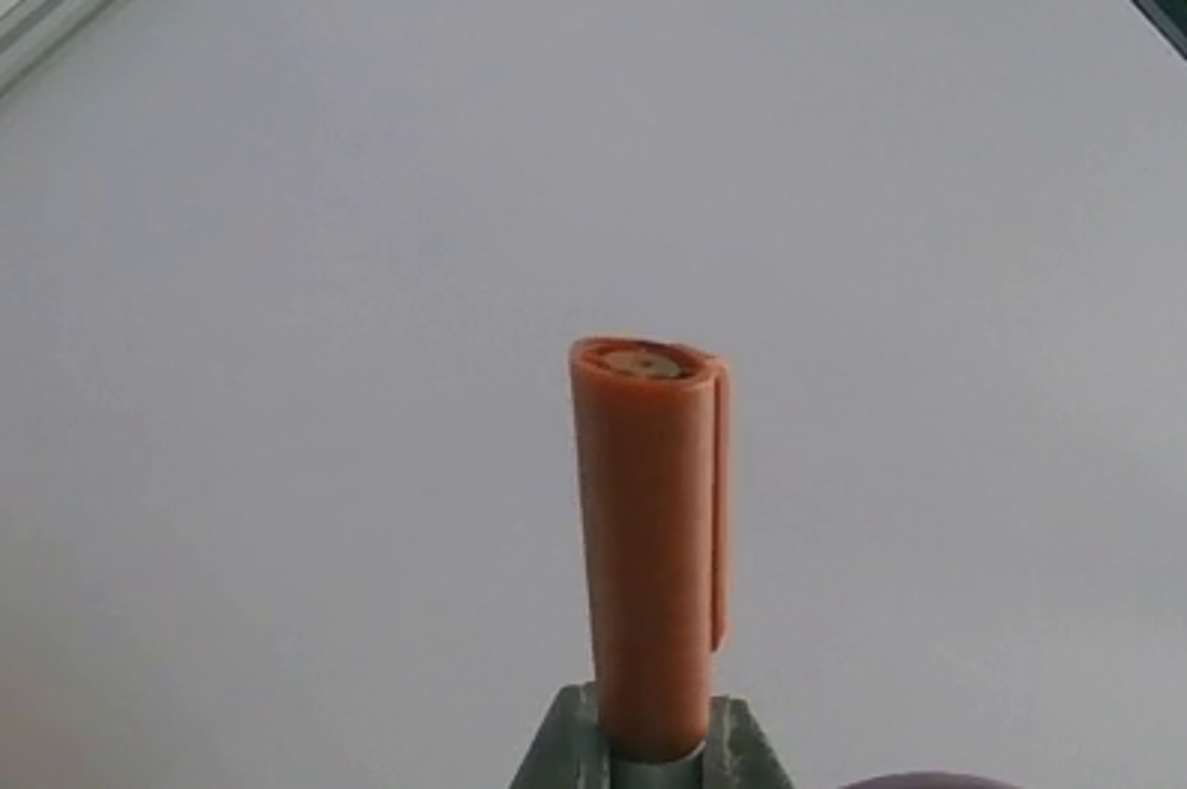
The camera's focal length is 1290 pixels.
Question: How wide is the red-brown marker cap seen at (650,387), so I know how far to open the claw? Give it in cm. Answer in JSON.
Answer: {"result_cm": 1.2}

